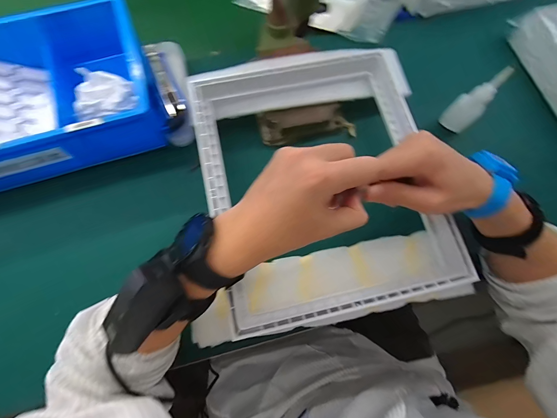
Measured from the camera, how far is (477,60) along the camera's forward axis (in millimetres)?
492

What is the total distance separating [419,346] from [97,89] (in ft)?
2.44

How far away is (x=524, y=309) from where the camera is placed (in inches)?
12.60

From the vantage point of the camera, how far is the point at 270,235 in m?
0.21

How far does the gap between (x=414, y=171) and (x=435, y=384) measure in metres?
0.46

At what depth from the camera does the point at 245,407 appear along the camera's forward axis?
0.49 meters

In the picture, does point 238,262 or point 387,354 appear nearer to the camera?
point 238,262

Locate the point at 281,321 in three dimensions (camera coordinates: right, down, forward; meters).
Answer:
(0.003, 0.120, 0.289)

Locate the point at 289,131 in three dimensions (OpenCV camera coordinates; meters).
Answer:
(0.016, -0.116, 0.404)

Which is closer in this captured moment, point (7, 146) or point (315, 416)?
point (7, 146)

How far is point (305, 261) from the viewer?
340 millimetres

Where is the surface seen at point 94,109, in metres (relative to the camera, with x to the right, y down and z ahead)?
(-0.253, -0.137, 0.375)

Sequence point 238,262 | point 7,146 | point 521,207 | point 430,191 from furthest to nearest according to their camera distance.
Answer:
point 7,146
point 521,207
point 430,191
point 238,262

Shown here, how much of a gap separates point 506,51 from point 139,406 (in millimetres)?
704

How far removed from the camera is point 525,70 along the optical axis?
1.481ft

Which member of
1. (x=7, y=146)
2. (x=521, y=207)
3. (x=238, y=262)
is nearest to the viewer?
(x=238, y=262)

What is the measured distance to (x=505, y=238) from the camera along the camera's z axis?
0.29 metres

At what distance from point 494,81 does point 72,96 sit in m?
0.56

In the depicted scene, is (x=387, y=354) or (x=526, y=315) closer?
(x=526, y=315)

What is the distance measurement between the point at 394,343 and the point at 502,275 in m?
0.29

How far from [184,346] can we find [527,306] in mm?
400

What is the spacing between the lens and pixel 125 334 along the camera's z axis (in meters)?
0.20

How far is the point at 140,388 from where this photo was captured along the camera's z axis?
25.1 centimetres
